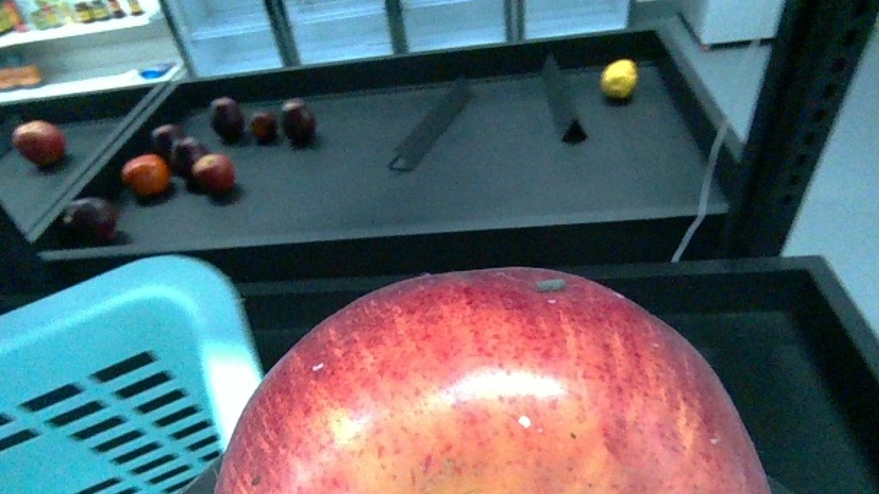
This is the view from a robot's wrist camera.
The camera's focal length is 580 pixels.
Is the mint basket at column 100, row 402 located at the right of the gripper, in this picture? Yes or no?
No.

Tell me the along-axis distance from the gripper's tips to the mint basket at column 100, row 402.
Approximately 12.4 cm.

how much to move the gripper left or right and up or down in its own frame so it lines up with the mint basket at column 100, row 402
15.2 cm to the left, then 8.0 cm down.

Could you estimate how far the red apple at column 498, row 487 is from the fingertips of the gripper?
Approximately 4.6 cm.

